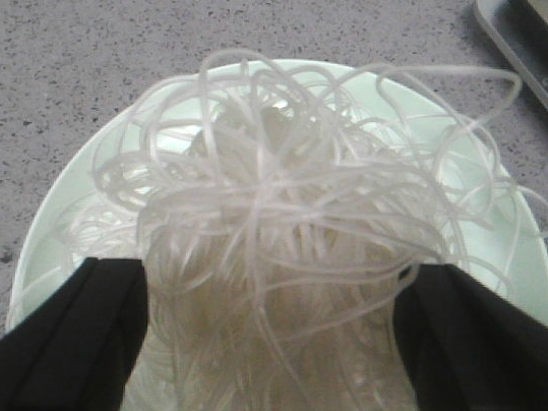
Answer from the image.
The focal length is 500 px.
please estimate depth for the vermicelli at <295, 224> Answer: approx. 4.7 inches
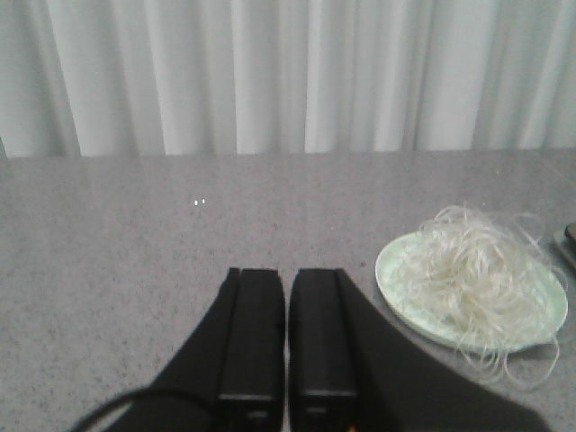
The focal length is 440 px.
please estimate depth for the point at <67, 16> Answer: approx. 27.2 inches
